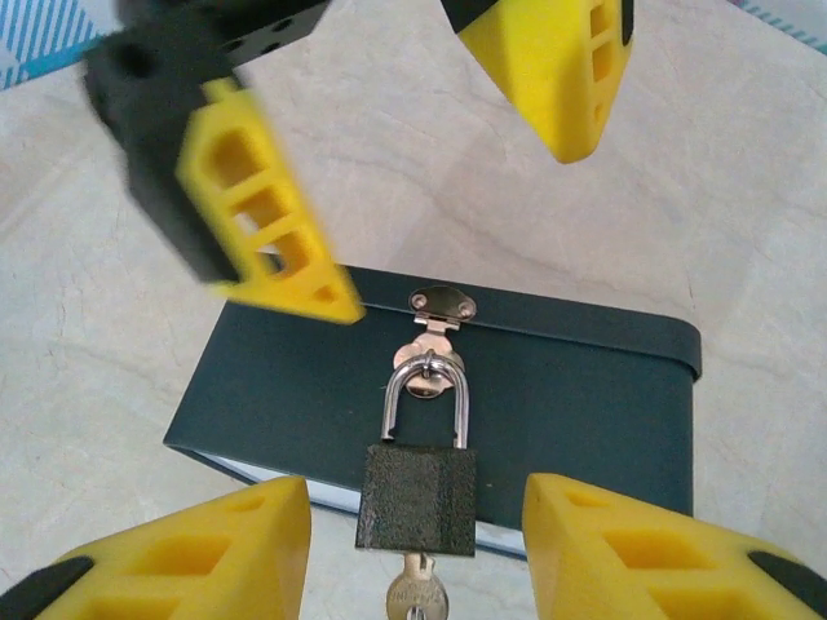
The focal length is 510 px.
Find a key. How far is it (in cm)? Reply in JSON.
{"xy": [416, 597], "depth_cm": 12.4}
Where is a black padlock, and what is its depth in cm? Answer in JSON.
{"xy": [416, 497], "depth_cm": 13.6}
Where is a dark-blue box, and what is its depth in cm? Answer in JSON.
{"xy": [569, 401], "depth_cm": 15.6}
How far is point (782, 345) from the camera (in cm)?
29.1
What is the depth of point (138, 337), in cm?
33.4
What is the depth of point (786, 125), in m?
0.38
